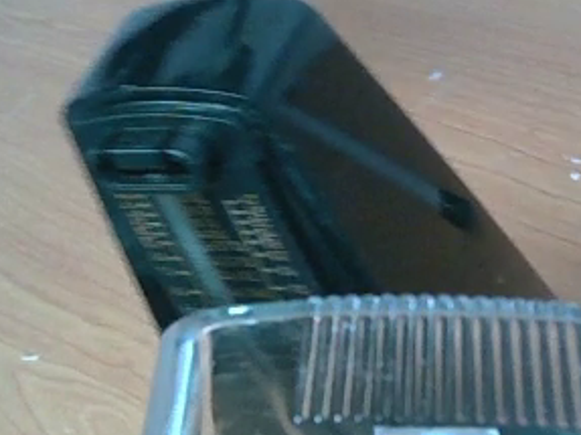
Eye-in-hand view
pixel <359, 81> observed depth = 5 inches
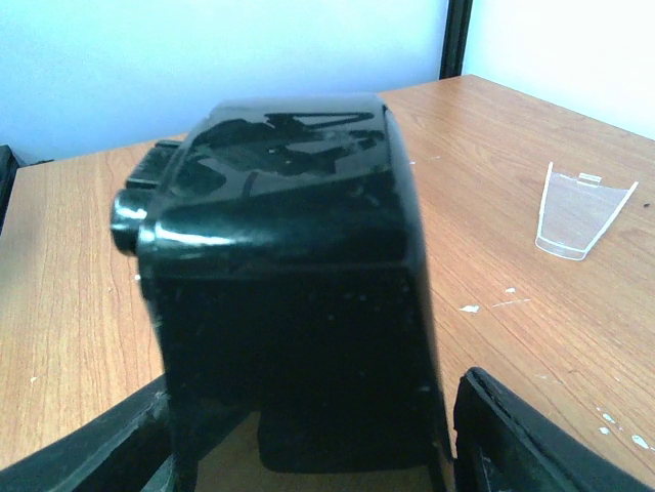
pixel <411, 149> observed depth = 19 inches
